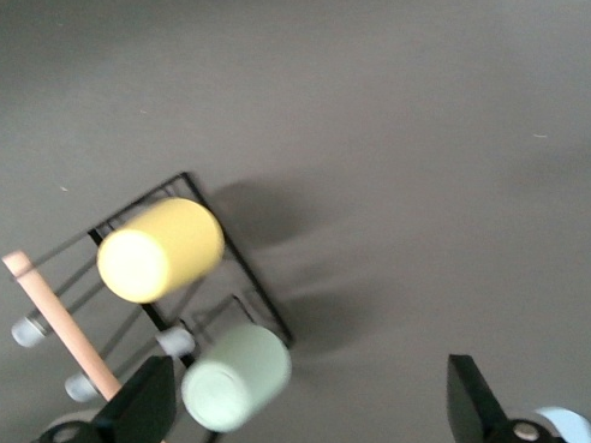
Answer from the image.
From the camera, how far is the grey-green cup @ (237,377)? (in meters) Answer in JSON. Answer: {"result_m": 0.369}
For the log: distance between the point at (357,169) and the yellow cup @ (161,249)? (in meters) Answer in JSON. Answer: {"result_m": 0.206}
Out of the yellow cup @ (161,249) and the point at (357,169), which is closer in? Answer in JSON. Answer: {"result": "yellow cup @ (161,249)"}
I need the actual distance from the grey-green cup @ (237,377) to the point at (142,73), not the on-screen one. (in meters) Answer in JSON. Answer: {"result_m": 0.304}
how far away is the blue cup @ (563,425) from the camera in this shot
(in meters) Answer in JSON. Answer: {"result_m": 0.499}
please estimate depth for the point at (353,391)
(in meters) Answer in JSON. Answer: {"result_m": 0.551}
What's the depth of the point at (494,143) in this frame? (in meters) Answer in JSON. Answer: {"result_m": 0.433}
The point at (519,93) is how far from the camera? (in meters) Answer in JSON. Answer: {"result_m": 0.414}
